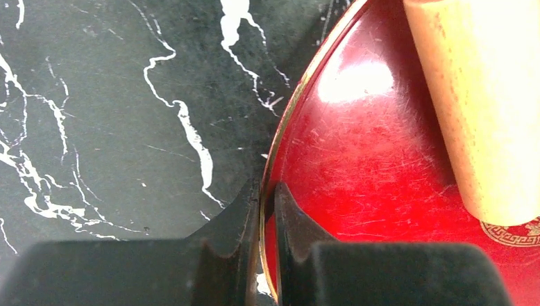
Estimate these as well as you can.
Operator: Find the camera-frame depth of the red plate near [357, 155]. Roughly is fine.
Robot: 14cm
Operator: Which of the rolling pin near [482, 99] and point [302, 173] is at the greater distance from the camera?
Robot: point [302, 173]
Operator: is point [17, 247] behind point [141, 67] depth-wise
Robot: yes
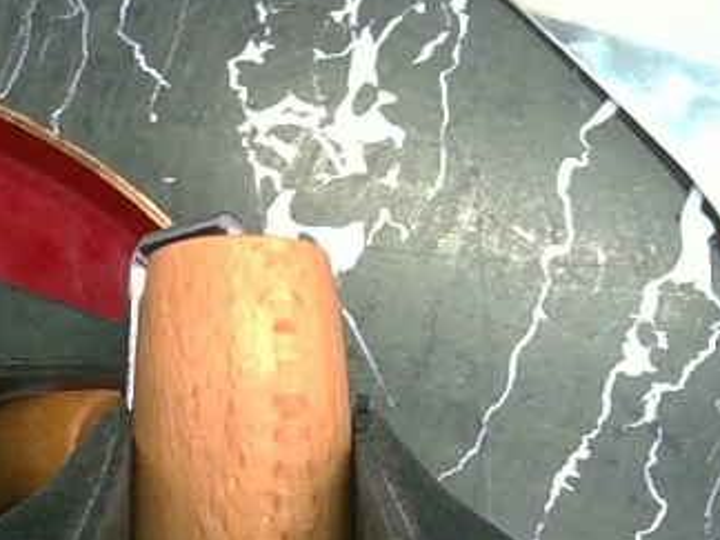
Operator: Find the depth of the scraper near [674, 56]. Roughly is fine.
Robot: 27cm
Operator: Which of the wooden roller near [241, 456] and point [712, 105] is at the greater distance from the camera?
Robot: point [712, 105]
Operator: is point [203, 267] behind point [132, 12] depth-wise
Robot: no
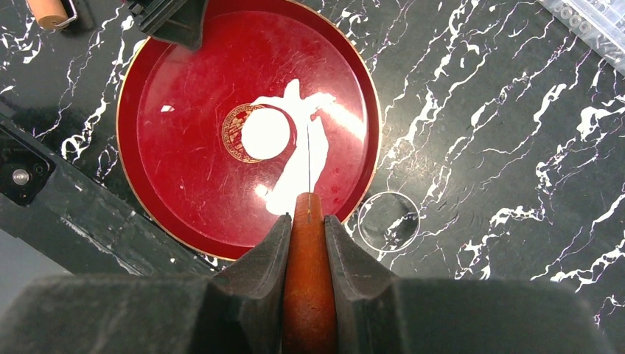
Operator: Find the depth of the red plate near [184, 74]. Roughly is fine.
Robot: 38cm
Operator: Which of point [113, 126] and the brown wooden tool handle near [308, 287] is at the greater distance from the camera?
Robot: point [113, 126]
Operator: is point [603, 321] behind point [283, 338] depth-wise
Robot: yes
